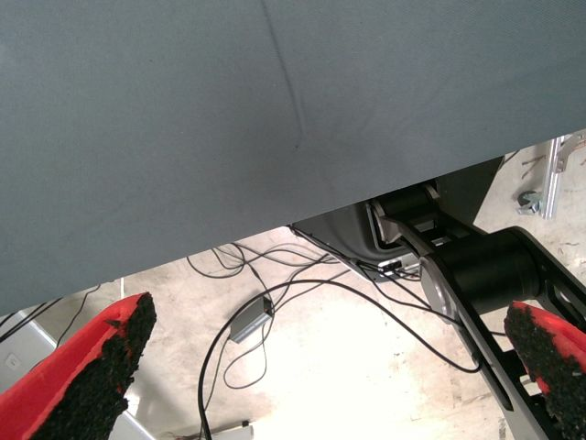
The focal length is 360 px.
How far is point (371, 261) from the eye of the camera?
3.421 feet

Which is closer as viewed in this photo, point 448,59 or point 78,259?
point 448,59

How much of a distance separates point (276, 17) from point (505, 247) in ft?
1.673

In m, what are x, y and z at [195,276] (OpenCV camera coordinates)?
(-0.417, 0.207, 1.439)

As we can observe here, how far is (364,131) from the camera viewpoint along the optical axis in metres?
0.279

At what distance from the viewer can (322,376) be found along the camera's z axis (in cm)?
188.0

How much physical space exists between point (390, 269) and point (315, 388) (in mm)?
1142

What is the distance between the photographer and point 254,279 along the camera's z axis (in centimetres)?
148.8

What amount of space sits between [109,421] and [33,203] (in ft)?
0.862

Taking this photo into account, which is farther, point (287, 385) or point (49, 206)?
point (287, 385)

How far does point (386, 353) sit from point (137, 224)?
5.913 feet

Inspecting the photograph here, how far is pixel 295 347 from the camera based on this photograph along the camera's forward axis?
1.742 metres

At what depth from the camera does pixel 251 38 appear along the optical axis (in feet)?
0.768

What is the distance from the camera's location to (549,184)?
1.276 m

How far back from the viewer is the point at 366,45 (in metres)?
0.247

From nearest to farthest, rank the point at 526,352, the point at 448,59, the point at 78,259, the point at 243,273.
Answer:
the point at 526,352 < the point at 448,59 < the point at 78,259 < the point at 243,273

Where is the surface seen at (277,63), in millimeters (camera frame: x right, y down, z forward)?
(-15, -111, 245)

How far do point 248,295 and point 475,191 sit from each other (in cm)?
97.4

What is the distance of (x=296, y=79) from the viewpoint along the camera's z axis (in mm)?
252

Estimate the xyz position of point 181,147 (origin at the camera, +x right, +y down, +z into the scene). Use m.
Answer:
(-0.087, -0.058, 0.265)

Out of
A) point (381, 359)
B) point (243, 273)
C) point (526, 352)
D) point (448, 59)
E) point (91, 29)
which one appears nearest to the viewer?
point (526, 352)

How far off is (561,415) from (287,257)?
4.481ft
